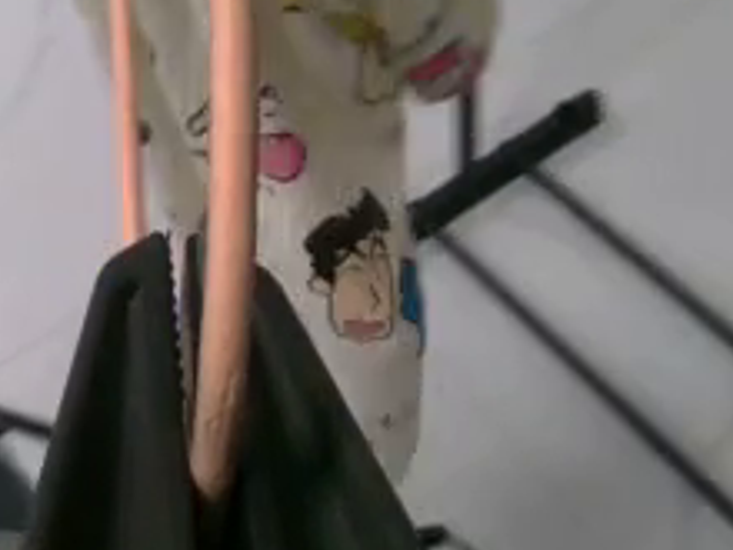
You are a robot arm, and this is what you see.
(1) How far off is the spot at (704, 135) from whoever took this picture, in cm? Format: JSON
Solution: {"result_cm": 142.5}
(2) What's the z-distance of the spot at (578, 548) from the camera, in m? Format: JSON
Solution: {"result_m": 1.164}
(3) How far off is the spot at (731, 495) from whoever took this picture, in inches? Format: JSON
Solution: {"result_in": 46.6}
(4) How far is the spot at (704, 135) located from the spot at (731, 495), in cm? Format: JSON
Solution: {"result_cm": 45.7}
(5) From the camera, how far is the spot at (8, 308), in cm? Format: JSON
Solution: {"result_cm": 134.1}
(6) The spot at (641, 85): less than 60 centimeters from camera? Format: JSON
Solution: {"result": false}
